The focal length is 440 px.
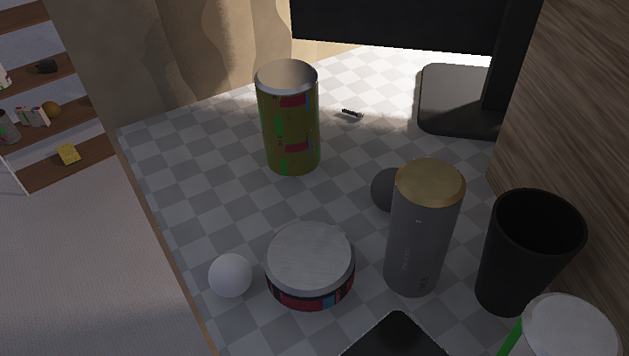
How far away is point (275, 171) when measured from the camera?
1.710ft

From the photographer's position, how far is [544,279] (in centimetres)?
32.9

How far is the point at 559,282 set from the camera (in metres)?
0.387

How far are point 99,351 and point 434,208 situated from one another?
131.8 cm

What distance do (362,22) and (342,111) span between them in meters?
0.117

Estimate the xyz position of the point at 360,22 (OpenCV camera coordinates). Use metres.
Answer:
(0.060, -0.200, 0.570)

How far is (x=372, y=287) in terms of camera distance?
41.4 centimetres

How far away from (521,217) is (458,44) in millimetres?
280

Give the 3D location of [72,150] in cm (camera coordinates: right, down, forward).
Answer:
(-100.1, -11.3, 188.0)

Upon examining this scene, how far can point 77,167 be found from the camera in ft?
6.126

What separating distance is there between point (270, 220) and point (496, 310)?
24.1 cm

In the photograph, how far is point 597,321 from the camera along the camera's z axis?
9.50 inches

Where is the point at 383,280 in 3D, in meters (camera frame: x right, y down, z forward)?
(0.067, 0.098, 0.419)

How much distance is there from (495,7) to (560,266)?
0.337 metres

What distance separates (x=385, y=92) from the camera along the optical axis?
642mm

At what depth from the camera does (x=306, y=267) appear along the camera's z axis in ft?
1.286

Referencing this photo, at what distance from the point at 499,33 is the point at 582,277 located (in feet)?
1.019

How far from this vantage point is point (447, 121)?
572 mm
